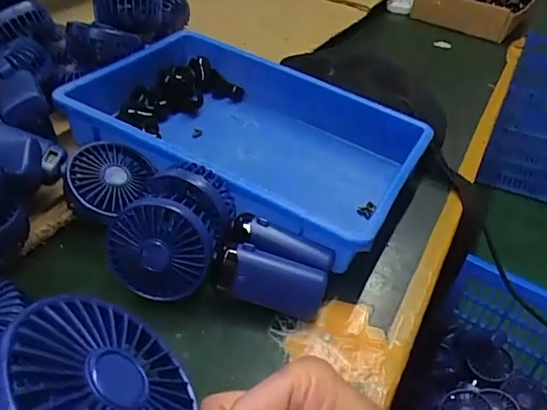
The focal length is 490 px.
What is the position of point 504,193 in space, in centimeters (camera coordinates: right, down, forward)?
(84.9, -4.1, 180.3)

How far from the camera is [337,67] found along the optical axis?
670 millimetres

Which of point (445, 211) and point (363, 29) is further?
point (363, 29)

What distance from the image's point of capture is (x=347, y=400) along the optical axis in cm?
23.2

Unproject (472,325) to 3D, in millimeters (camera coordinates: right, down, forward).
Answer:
(423, 256, 1044)

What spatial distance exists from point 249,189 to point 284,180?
14.4 centimetres

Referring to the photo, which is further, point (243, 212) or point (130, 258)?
point (243, 212)

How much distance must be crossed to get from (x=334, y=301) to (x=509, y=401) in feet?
2.06

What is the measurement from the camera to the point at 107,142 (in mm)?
495

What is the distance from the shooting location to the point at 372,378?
38.7cm

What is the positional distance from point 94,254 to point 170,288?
9.6 cm

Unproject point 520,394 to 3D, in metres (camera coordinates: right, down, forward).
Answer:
(0.454, 0.349, 0.905)

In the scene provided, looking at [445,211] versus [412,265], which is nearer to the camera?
[412,265]

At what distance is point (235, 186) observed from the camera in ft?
1.50

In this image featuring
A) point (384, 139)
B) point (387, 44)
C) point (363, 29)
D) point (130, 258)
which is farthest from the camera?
point (387, 44)

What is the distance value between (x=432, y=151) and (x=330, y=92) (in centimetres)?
14.8

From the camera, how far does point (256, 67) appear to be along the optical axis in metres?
0.67

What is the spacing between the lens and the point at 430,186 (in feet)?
1.99

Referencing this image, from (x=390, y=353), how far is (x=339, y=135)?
0.31 m

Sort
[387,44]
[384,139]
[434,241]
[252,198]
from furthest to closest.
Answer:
[387,44] > [384,139] > [434,241] > [252,198]

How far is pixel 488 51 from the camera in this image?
1004 mm

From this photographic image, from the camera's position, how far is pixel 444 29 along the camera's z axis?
114.8cm

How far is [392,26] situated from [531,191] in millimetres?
1118
